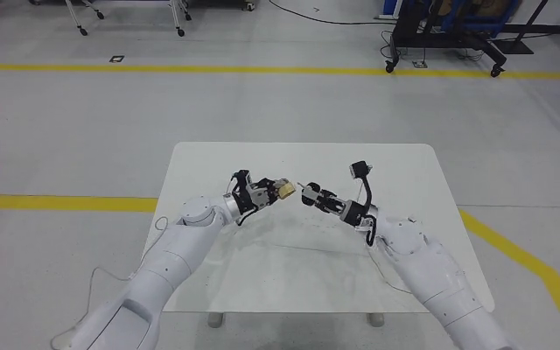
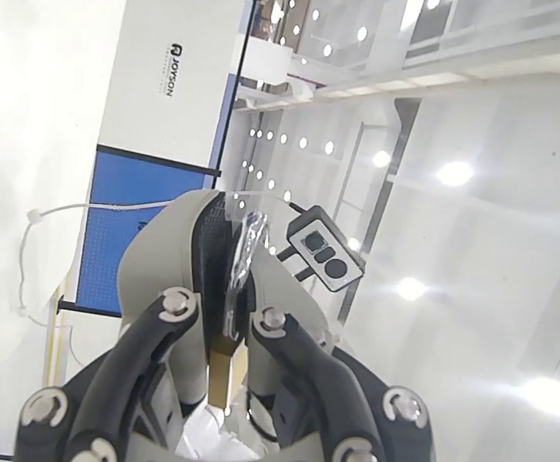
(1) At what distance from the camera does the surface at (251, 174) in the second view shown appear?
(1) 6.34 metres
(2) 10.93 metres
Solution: (2) 10.93 metres
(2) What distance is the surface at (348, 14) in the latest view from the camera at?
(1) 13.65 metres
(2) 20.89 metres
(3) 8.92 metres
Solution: (3) 8.92 metres
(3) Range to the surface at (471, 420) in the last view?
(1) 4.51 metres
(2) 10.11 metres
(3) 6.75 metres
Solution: (3) 6.75 metres
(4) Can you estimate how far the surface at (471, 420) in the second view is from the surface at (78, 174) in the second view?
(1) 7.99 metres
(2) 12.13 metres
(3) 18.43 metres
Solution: (1) 7.99 metres
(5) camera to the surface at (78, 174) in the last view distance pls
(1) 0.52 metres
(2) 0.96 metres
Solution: (1) 0.52 metres
